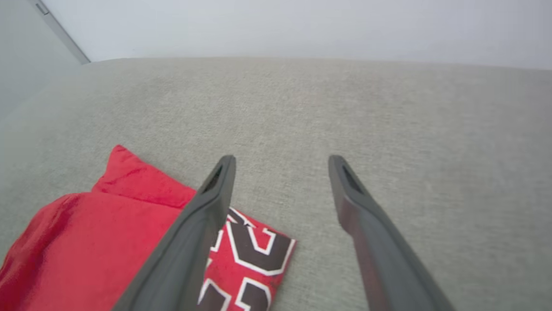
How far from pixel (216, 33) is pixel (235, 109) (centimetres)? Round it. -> 39 cm.
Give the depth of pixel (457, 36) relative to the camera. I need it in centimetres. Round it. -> 42 cm.
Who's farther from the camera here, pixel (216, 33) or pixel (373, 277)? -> Pixel (216, 33).
